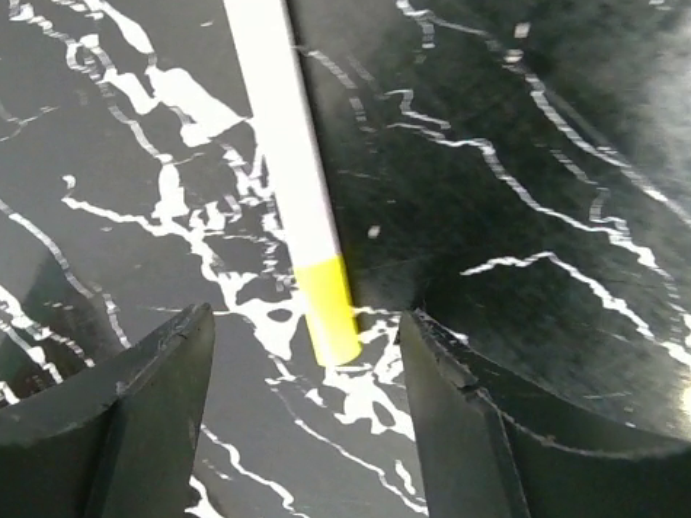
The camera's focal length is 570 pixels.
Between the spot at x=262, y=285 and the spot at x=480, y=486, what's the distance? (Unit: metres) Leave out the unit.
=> 0.103
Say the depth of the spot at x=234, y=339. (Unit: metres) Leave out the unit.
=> 0.185
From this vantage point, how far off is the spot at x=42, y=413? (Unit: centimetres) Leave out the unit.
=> 7.3
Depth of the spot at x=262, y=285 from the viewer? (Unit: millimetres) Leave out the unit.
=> 173
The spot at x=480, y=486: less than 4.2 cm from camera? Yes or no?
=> No.
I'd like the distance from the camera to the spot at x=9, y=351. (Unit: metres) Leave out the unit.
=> 0.241
